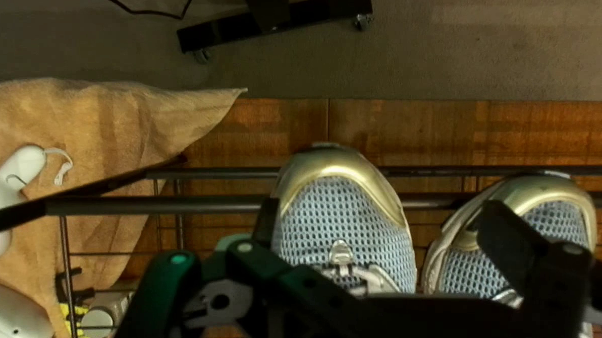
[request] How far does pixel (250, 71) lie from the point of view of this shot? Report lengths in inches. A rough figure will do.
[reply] Looks like 46 in.
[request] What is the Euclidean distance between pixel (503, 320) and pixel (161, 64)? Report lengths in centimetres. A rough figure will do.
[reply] roughly 124 cm
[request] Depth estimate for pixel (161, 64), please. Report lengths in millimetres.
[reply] Estimated at 1170 mm.
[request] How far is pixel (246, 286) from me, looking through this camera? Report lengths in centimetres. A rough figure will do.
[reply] Looks like 11 cm.
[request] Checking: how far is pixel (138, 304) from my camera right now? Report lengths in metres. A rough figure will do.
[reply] I'd estimate 0.09 m.
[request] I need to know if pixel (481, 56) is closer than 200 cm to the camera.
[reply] yes
